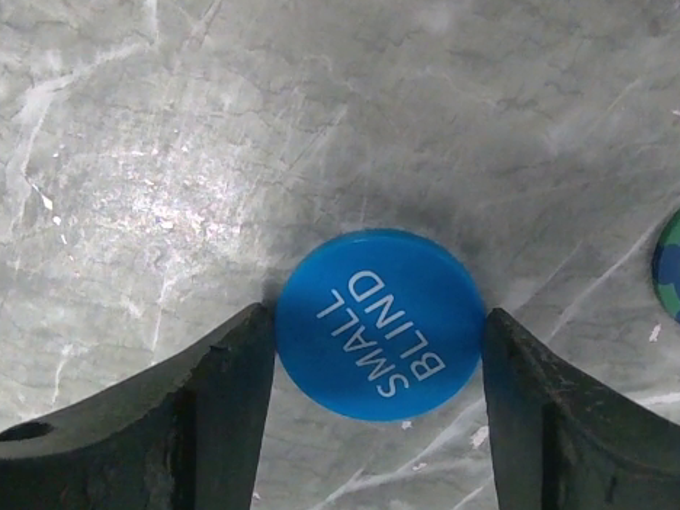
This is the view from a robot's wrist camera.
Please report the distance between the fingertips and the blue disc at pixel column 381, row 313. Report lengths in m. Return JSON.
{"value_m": 0.005}
